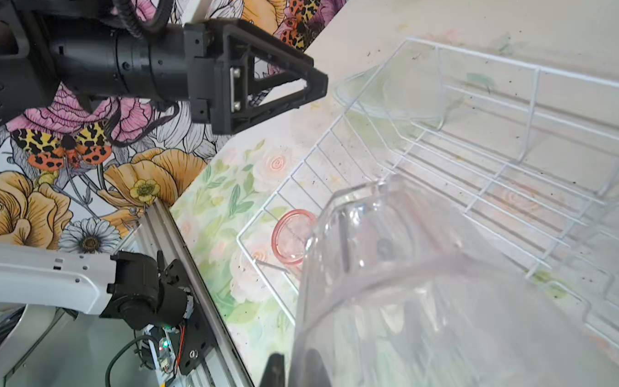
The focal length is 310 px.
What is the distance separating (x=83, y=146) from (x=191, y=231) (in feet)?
0.886

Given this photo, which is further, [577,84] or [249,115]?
[577,84]

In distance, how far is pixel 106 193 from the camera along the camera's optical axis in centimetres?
66.4

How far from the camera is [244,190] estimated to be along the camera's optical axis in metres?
0.595

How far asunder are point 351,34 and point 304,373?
69.1 cm

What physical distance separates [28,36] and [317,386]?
26.9cm

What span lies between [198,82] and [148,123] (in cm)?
52.1

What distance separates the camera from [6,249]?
1.109 ft

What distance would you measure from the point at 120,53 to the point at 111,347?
566mm

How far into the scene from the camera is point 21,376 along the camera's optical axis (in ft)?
2.206

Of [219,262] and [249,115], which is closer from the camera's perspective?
[249,115]

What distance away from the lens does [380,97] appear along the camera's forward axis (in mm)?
538

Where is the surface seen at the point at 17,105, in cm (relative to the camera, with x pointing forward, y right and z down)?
(21.3, -21.2, -6.0)

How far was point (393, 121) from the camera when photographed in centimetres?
49.9

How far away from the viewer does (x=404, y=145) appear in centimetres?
47.0

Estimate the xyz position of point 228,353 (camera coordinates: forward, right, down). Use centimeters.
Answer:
(44.8, -12.0, 22.1)

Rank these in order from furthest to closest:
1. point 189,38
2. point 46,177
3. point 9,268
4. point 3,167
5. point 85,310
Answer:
point 46,177
point 3,167
point 85,310
point 9,268
point 189,38

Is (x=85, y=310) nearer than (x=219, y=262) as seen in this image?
Yes

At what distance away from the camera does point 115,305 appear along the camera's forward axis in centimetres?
40.1

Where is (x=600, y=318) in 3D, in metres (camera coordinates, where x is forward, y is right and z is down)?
(0.287, 0.259, 0.104)

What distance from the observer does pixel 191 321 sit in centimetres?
49.5

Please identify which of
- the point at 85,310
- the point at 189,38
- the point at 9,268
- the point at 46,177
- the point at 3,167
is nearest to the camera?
the point at 189,38

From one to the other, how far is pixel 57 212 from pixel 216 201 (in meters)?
0.340
